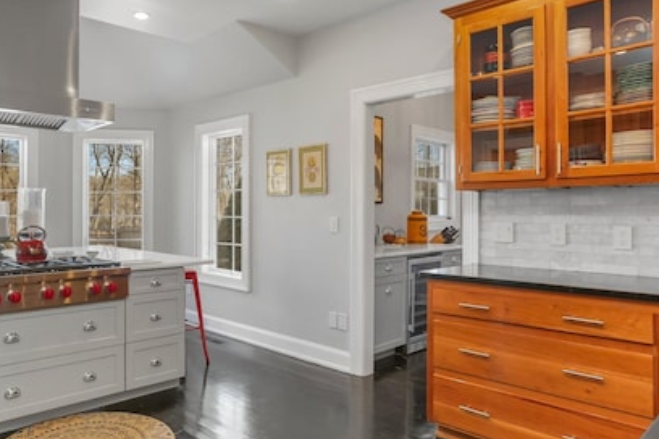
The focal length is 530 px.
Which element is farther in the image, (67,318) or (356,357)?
(356,357)

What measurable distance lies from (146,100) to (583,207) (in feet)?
14.5

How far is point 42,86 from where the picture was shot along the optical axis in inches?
120

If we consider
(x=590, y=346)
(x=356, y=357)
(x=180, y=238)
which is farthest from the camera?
(x=180, y=238)

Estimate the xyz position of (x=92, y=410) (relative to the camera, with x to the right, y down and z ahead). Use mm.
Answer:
(-1454, 1176, 3089)

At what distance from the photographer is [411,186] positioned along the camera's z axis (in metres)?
5.71

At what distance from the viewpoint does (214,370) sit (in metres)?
3.95

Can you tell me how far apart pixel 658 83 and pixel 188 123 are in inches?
170

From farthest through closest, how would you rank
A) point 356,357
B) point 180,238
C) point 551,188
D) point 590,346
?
point 180,238
point 356,357
point 551,188
point 590,346

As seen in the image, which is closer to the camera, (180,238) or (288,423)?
(288,423)

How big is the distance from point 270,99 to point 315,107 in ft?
1.84

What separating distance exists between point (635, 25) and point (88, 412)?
3536 millimetres

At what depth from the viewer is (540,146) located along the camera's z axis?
9.03ft

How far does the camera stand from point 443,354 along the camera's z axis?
2.81m

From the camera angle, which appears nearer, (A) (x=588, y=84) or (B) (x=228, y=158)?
(A) (x=588, y=84)

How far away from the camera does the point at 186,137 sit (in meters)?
5.58

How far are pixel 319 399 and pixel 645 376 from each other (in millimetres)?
1848

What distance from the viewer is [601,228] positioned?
2.91 m

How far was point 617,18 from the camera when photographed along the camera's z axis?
8.45 feet

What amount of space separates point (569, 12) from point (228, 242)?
3.58 meters

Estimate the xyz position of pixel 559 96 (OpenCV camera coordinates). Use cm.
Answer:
(110, -60, 269)

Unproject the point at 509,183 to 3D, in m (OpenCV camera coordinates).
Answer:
(0.92, -0.19, 2.87)

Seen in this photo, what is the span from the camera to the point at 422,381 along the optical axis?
12.9ft
